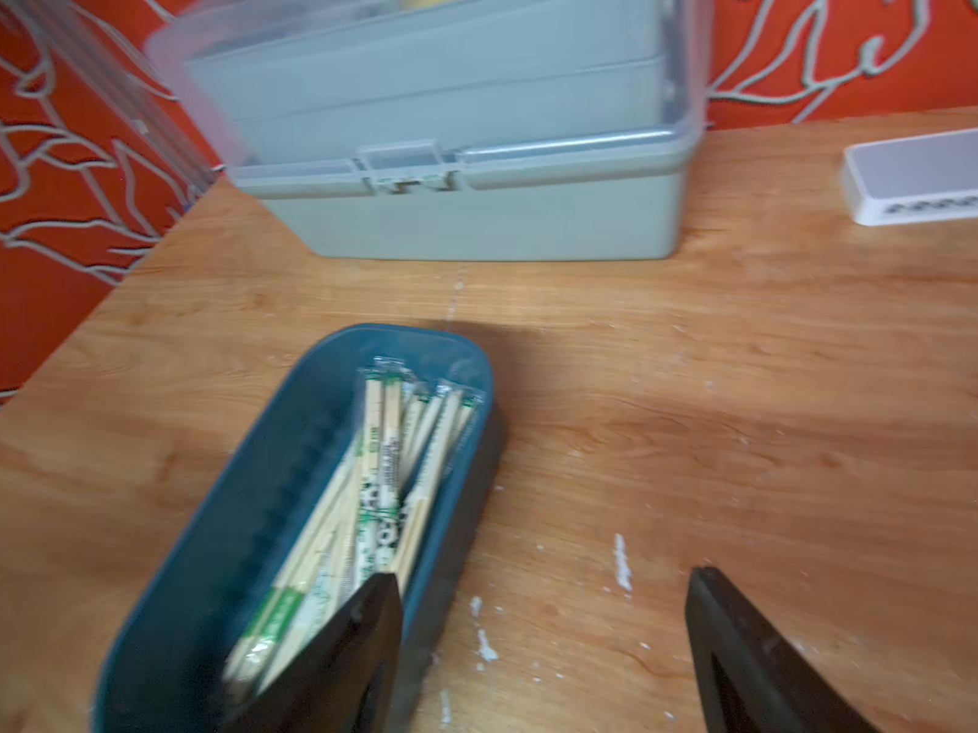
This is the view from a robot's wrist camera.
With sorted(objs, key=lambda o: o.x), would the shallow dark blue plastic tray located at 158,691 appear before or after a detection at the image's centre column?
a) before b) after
a)

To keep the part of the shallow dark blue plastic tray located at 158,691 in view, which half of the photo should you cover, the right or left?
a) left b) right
b)

